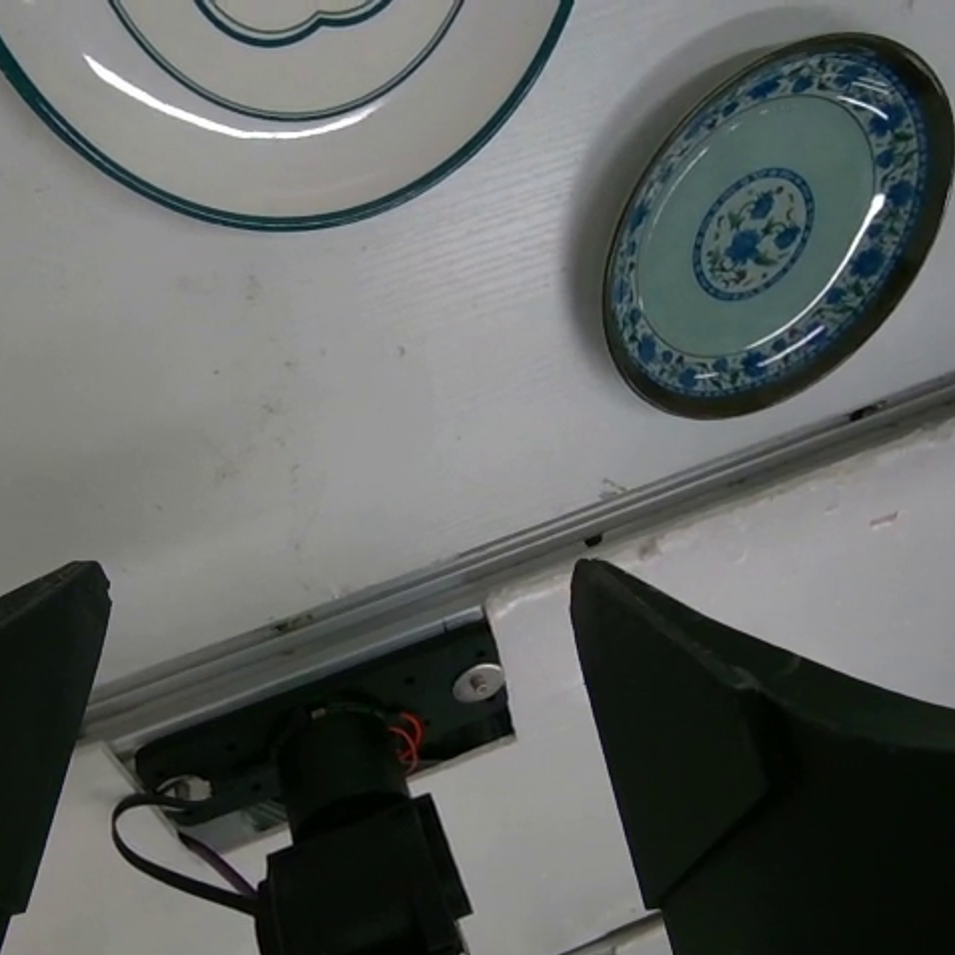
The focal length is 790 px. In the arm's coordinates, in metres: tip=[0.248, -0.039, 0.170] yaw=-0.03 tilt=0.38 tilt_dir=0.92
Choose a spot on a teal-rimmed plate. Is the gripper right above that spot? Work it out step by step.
Teal-rimmed plate: pixel (281, 101)
Where the gripper would land: (244, 298)
Offset right in the picture ≈ 0.016 m
Offset up in the picture ≈ 0.065 m
Picture right, in the arm's axes = (cos(yaw), sin(yaw)) = (cos(-0.03), sin(-0.03)) = (1.000, -0.030)
Picture up, in the arm's axes = (-sin(yaw), cos(yaw)) = (0.030, 1.000)
Move = offset right × picture right + offset up × picture up = 0.016 × (1.000, -0.030) + 0.065 × (0.030, 1.000) = (0.018, 0.065) m
Target = tip + move = (0.248, -0.039) + (0.018, 0.065) = (0.266, 0.026) m
Distance to move = √(0.018² + 0.065²) = 0.067 m
Lined up (within 0.02 m)? 0.067 ≥ 0.02, so no
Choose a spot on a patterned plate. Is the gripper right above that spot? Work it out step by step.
Patterned plate: pixel (769, 209)
Where the gripper would land: (244, 298)
Offset right in the picture ≈ 0.211 m
Offset up in the picture ≈ 0.018 m
Picture right, in the arm's axes = (cos(yaw), sin(yaw)) = (cos(-0.03), sin(-0.03)) = (1.000, -0.030)
Picture up, in the arm's axes = (-sin(yaw), cos(yaw)) = (0.030, 1.000)
Move = offset right × picture right + offset up × picture up = 0.211 × (1.000, -0.030) + 0.018 × (0.030, 1.000) = (0.212, 0.012) m
Target = tip + move = (0.248, -0.039) + (0.212, 0.012) = (0.460, -0.027) m
Distance to move = √(0.212² + 0.012²) = 0.212 m
Lined up (within 0.02 m)? 0.212 ≥ 0.02, so no
